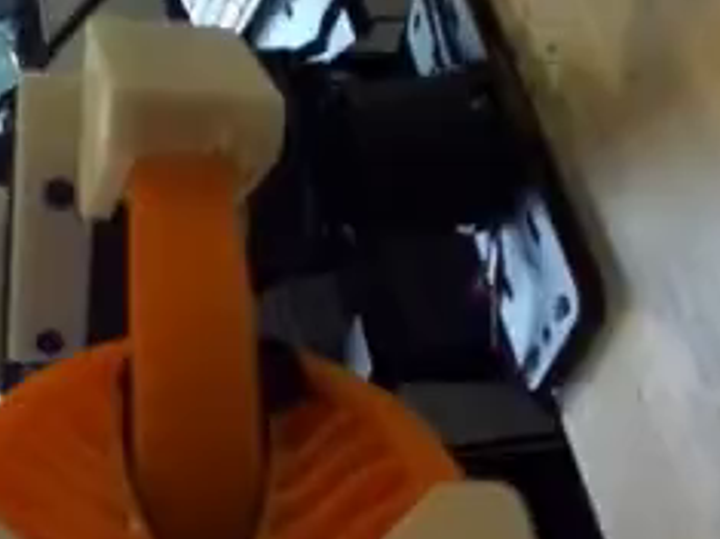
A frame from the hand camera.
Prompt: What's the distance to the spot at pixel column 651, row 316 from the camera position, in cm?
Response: roughly 38.1 centimetres

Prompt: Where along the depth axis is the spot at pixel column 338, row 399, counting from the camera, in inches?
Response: roughly 6.9 inches

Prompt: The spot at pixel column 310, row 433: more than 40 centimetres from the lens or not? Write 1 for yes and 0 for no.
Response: 0

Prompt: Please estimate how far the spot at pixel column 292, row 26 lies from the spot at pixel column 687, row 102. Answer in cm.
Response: roughly 54.9 centimetres

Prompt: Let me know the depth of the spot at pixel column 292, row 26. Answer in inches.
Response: roughly 34.0 inches

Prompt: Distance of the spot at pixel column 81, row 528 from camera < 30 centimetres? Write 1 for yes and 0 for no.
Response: 1

